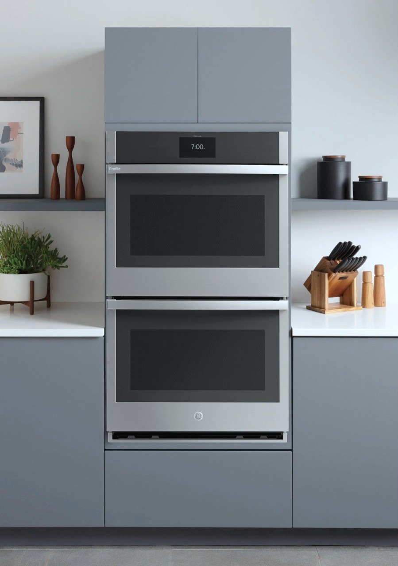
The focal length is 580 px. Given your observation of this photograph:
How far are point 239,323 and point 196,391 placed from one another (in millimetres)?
306

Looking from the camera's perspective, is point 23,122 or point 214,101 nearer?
point 214,101

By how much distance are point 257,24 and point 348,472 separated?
1.98 meters

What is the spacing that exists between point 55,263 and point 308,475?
1379mm

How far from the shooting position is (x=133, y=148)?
2121 millimetres

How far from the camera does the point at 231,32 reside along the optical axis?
2.12 metres

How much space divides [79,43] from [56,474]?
6.17 ft

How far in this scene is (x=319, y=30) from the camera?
105 inches

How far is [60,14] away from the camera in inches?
104

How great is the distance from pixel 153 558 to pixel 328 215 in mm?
1676

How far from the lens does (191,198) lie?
2.15 m

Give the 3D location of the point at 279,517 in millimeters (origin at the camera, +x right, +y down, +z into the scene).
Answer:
(310, 903, 2242)

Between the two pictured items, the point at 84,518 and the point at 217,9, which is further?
the point at 217,9

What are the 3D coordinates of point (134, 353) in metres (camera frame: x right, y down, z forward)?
(-0.24, 0.26, 2.19)

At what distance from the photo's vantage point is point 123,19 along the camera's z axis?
2.65 m

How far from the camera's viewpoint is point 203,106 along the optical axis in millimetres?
2141

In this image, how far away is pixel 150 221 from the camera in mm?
2152

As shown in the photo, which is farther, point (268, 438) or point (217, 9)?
point (217, 9)

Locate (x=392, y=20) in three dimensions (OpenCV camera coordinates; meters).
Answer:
(0.89, -1.21, 2.68)

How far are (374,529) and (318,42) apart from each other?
213 cm

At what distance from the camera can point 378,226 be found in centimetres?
278
